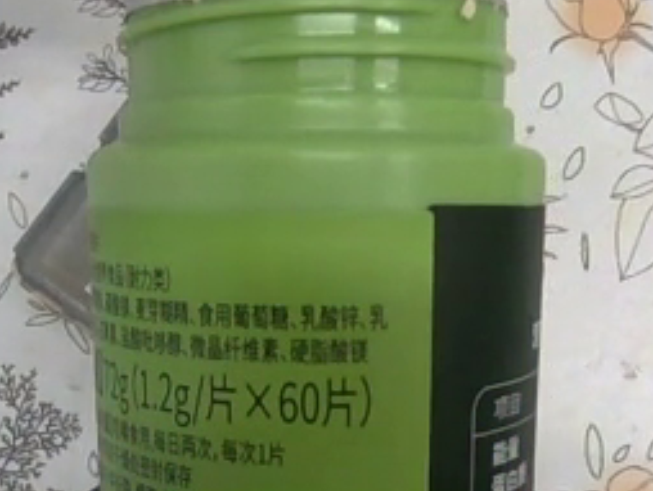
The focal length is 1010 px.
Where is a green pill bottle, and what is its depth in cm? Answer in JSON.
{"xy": [317, 196], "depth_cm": 8.7}
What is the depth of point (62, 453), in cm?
23.0
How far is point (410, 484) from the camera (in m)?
0.093
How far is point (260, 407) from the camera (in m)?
0.091
